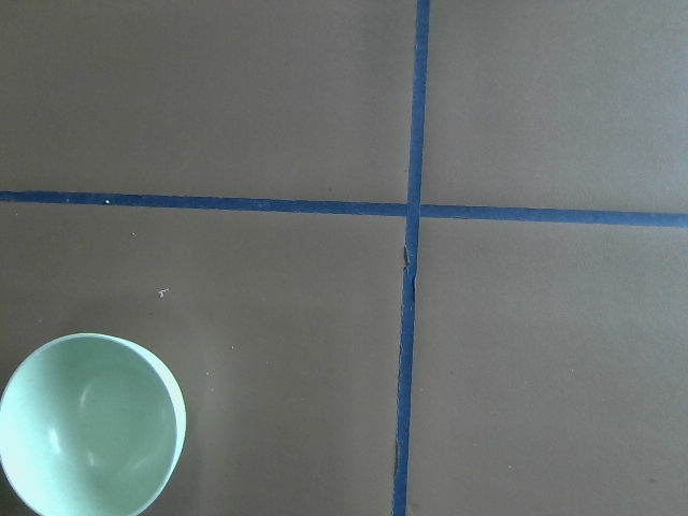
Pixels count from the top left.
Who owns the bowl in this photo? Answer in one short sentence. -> The photo can't tell me who owns the bowl.
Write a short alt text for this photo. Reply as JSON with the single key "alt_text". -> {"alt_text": "A pale green bowl on a grey-brown surface marked with blue lines"}
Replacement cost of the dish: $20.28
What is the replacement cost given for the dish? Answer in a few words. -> $20.28
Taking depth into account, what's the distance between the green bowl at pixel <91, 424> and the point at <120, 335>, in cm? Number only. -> 7.2
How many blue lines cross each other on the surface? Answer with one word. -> Two
